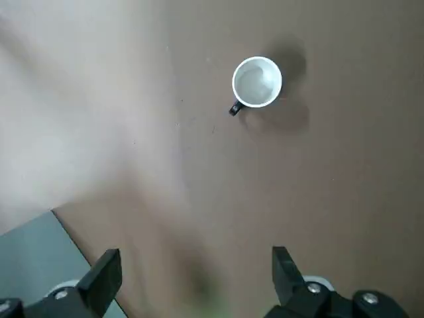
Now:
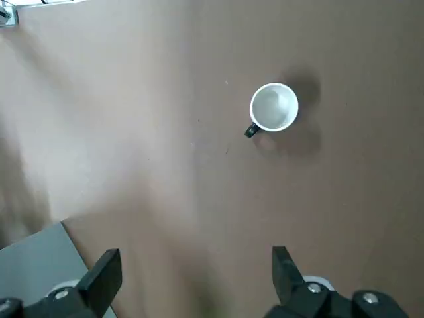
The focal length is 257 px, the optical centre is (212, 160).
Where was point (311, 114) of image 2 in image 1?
[296, 88]
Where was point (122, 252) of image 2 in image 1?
[115, 237]
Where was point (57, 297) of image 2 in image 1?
on the gripper
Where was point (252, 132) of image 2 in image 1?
[236, 109]
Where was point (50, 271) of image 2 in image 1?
[44, 260]
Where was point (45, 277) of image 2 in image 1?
[39, 265]
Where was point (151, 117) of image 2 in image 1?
[133, 100]
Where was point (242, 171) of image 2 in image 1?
[229, 150]
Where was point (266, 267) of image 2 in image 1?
[258, 245]
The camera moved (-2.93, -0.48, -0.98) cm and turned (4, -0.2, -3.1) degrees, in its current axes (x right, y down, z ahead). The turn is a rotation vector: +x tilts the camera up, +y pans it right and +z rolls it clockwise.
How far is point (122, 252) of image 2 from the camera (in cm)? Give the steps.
In image 1: (115, 237)
Lens distortion: small
Without the rotation = (115, 237) rotated by (-4, 0.2, 3.1) degrees = (109, 251)
Disparity in x = 109 − 122 = -13 px
Pixels from centre = 109 − 212 = -103 px
Depth = (focal length × move right − pixels from centre × move ahead) / disparity = (257 × (-2.93) − (-103) × (-0.98)) / (-13) = (-753.01 − 100.94) / (-13) = -853.95 / (-13) = 65.7 cm
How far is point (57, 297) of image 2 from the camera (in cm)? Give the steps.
In image 1: it moves with the camera, so can't triangulate
Depth by eye ≈ 9.4 cm
